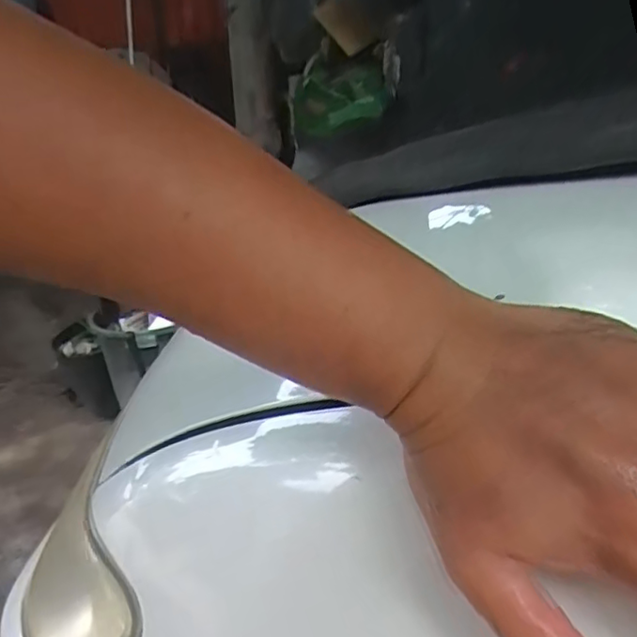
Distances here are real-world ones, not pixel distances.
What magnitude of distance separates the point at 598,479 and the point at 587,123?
92.4 cm

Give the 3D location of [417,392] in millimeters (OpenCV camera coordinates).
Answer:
(34, 26, 216)

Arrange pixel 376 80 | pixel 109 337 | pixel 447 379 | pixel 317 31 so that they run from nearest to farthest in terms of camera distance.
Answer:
pixel 447 379, pixel 376 80, pixel 317 31, pixel 109 337

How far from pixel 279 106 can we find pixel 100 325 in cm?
105.9

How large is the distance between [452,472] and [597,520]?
0.046 metres

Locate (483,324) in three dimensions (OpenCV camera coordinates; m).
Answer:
(0.059, 0.002, 0.222)

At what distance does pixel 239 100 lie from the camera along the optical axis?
2171 millimetres

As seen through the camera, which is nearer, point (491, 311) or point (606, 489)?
point (606, 489)

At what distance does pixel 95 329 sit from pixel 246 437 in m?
2.219

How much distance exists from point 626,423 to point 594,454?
0.014 metres

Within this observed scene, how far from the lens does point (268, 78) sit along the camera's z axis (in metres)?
2.058

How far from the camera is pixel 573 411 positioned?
201 mm

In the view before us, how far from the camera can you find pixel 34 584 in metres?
0.524

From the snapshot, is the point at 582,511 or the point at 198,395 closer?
the point at 582,511

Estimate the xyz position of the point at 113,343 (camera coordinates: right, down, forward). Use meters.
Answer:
(-0.766, 0.093, 2.316)

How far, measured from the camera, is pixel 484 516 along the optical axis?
0.201 meters

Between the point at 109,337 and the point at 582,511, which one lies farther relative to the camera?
the point at 109,337

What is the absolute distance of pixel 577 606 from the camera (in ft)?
0.696

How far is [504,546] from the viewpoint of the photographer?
197 millimetres

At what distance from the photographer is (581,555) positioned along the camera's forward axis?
0.193 m

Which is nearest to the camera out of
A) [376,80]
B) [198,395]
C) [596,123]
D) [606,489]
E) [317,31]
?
[606,489]

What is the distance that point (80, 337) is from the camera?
269.2 cm

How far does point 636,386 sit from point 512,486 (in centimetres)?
5.2
